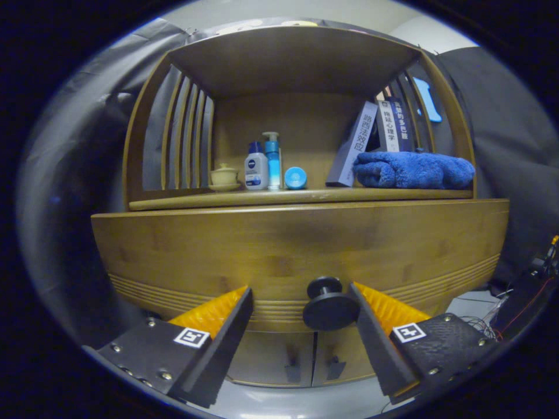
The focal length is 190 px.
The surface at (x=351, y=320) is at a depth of 4.1 in.
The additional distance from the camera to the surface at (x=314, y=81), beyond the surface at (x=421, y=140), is 5.0 in.
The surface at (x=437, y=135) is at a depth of 22.5 in.
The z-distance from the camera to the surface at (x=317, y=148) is 20.9 in.
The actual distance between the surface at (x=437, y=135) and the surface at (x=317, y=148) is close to 24.1 in.
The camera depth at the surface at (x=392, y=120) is 13.5 in.
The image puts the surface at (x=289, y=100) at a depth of 20.5 in.
